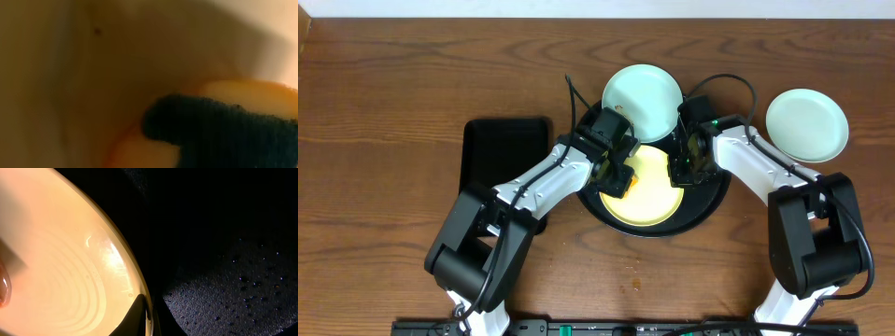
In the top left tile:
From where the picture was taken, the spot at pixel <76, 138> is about 9.9 centimetres away.
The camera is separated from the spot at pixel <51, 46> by 9.4 centimetres.
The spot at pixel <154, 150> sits 9.3 centimetres from the camera.
